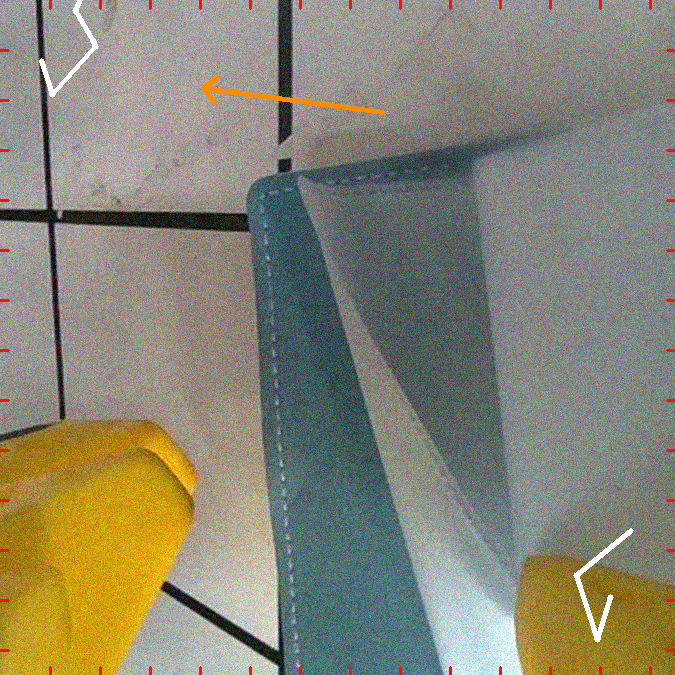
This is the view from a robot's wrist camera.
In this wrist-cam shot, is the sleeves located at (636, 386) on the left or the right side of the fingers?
right

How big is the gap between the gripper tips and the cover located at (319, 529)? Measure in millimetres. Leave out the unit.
43

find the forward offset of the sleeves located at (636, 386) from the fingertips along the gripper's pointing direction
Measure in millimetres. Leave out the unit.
7

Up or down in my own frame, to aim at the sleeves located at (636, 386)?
up

